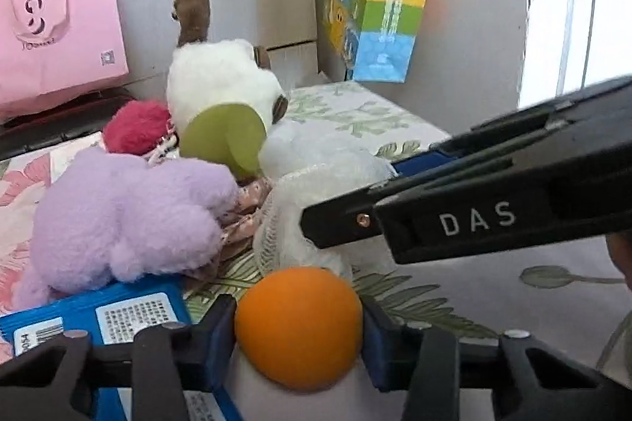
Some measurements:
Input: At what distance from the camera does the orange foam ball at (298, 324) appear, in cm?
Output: It's roughly 12.4 cm from the lens.
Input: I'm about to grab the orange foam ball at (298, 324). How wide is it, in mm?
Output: Maybe 39 mm.
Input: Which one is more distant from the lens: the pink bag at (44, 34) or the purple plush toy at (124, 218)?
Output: That's the pink bag.
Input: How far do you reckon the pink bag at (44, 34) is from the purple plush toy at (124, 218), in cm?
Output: 73.0 cm or so.
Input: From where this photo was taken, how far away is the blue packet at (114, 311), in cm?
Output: Looks like 16.1 cm.
